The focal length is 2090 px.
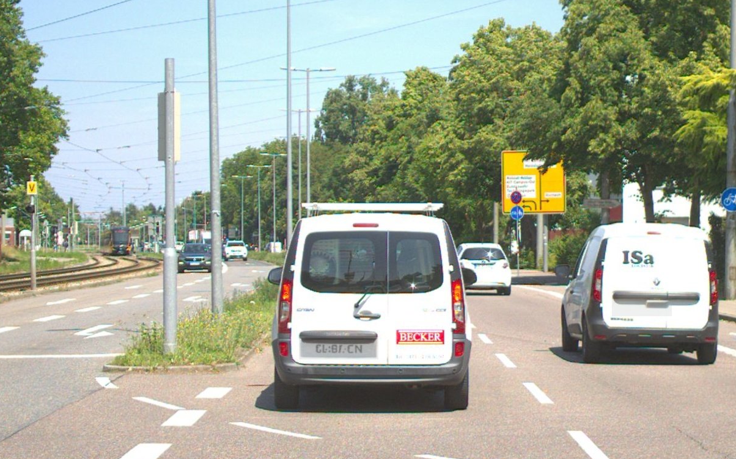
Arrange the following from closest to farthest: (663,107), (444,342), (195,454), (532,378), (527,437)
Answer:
(195,454)
(527,437)
(444,342)
(532,378)
(663,107)

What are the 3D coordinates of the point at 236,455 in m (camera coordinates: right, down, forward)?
(-0.92, 1.57, 14.65)

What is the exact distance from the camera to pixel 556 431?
16.6 meters

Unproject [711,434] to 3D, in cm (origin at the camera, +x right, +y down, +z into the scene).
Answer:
(272, 161, 1651)

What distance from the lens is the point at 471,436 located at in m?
16.1

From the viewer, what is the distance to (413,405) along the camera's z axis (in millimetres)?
19157

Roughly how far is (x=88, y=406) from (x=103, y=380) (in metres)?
3.83

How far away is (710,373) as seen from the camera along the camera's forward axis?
2410 cm

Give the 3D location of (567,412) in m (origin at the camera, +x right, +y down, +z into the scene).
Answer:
(1.76, 1.61, 18.44)

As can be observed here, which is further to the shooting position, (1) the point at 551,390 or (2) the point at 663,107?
(2) the point at 663,107

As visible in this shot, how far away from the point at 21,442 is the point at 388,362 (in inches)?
139

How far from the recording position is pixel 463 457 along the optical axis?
14.6 m

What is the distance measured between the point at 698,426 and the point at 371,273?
3853 millimetres

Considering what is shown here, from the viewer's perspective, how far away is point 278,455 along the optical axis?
14.5 meters

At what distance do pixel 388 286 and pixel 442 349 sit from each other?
702mm

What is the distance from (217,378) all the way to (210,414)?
4428 mm

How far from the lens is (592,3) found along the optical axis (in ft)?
260

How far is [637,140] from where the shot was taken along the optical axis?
3020 inches

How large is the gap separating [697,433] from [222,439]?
12.3 feet

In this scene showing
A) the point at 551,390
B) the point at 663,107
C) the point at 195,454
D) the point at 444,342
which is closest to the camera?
the point at 195,454

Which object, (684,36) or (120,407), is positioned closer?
(120,407)

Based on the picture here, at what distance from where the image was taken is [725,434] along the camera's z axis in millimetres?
16510
